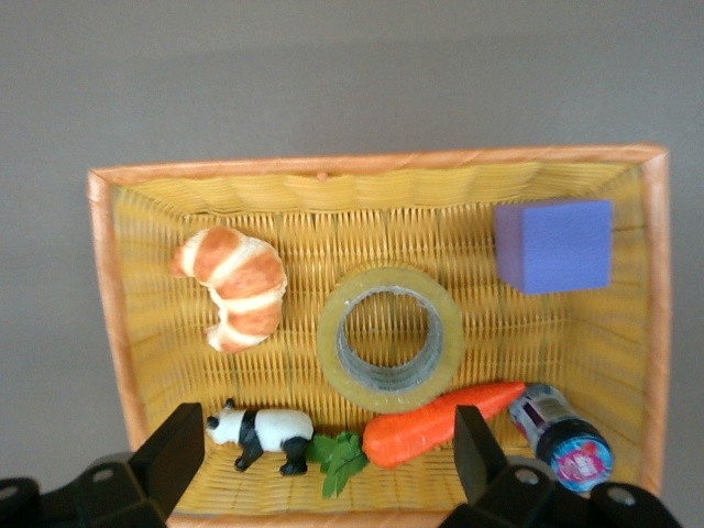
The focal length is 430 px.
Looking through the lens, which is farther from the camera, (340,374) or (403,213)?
(403,213)

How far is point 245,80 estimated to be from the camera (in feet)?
1.112

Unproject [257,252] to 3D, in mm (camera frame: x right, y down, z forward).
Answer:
(-73, -12, 320)

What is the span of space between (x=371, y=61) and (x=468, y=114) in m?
0.088

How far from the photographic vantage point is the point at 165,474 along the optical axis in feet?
0.399

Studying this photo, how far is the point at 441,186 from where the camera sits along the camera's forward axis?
1.035ft

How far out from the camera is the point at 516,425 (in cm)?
35.3

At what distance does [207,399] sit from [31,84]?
0.970ft

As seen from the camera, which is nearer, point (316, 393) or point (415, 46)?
point (415, 46)

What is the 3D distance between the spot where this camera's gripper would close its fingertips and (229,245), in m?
0.191

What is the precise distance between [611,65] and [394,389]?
30.8 centimetres

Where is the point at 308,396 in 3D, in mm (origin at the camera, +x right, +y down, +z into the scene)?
(-41, 112, 374)

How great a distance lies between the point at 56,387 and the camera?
0.382 m

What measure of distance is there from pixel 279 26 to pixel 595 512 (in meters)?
0.359

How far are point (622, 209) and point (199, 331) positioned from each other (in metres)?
0.345

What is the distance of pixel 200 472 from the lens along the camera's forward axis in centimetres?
36.1

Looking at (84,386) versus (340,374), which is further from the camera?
(84,386)

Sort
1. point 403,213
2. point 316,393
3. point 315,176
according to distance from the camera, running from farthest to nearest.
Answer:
point 316,393
point 403,213
point 315,176

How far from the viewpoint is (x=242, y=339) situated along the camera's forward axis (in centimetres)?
32.8

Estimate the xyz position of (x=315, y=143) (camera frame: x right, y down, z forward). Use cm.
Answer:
(-3.3, -10.2, 34.6)

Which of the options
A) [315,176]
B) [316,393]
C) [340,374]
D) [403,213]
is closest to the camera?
[315,176]

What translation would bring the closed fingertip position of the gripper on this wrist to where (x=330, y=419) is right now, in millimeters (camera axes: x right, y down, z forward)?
(-12, 71, 213)

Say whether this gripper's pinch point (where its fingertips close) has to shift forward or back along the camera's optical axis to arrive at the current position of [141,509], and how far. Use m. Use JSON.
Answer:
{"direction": "back", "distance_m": 0.079}

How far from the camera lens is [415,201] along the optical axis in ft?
1.110

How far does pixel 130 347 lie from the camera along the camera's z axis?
0.312 m

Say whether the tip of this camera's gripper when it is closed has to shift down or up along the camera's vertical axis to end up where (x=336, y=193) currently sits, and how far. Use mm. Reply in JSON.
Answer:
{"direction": "up", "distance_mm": 119}

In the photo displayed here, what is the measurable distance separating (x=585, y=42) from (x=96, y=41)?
38.6cm
